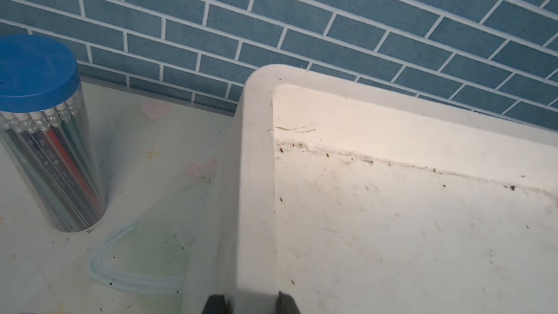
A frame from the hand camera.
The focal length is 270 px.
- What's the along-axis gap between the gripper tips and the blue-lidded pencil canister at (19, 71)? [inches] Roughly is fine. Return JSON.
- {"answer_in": 5}
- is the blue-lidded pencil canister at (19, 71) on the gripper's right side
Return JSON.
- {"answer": false}
